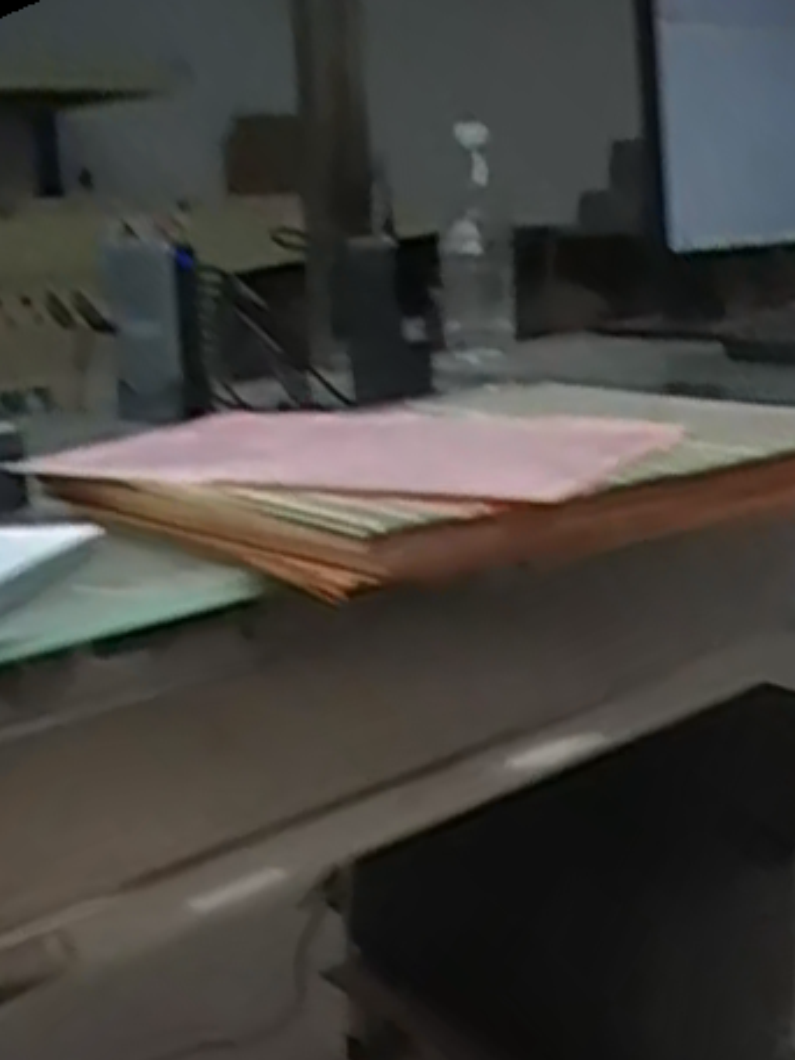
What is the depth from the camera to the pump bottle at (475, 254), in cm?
142.9
